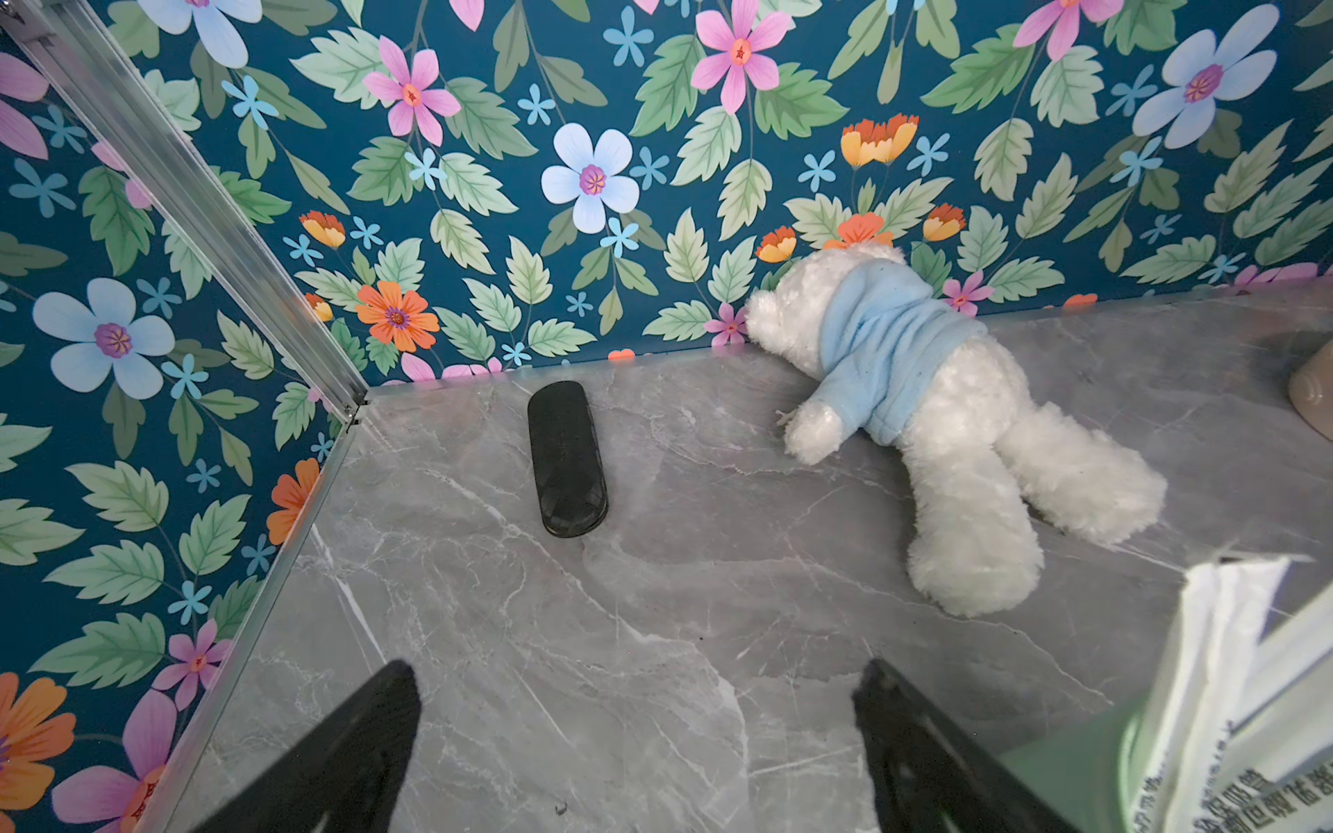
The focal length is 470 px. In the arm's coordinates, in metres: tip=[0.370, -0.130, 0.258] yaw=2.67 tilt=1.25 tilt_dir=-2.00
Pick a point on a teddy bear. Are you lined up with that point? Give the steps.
Teddy bear: pixel (918, 380)
Going straight down, the gripper lands at: (692, 829)
Gap right in the picture ≈ 0.182 m
Gap up in the picture ≈ 0.222 m
Picture right, in the arm's axes = (cos(yaw), sin(yaw)) = (cos(2.67), sin(2.67)) = (-0.891, 0.454)
Picture up, in the arm's axes = (-sin(yaw), cos(yaw)) = (-0.454, -0.891)
Move = gap right × picture right + gap up × picture up = 0.182 × (-0.891, 0.454) + 0.222 × (-0.454, -0.891) = (-0.263, -0.115) m
New position = tip + move = (0.370, -0.130) + (-0.263, -0.115) = (0.107, -0.245) m
Length of the move = √((-0.263)² + (-0.115)²) = 0.287 m
Lined up (within 0.02 m)? 0.287 ≥ 0.02, so no
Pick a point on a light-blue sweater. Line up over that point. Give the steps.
Light-blue sweater: pixel (891, 334)
Going straight down, the gripper lands at: (692, 829)
Gap right in the picture ≈ 0.173 m
Gap up in the picture ≈ 0.260 m
Picture right, in the arm's axes = (cos(yaw), sin(yaw)) = (cos(2.67), sin(2.67)) = (-0.891, 0.454)
Picture up, in the arm's axes = (-sin(yaw), cos(yaw)) = (-0.454, -0.891)
Move = gap right × picture right + gap up × picture up = 0.173 × (-0.891, 0.454) + 0.260 × (-0.454, -0.891) = (-0.272, -0.153) m
New position = tip + move = (0.370, -0.130) + (-0.272, -0.153) = (0.098, -0.283) m
Length of the move = √((-0.272)² + (-0.153)²) = 0.312 m
Lined up before the move (within 0.02 m)? 0.312 ≥ 0.02, so no
